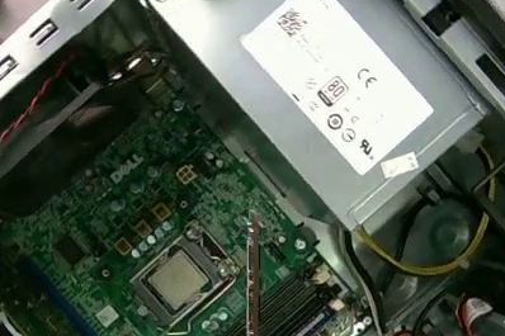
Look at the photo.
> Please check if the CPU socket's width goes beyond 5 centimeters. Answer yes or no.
yes
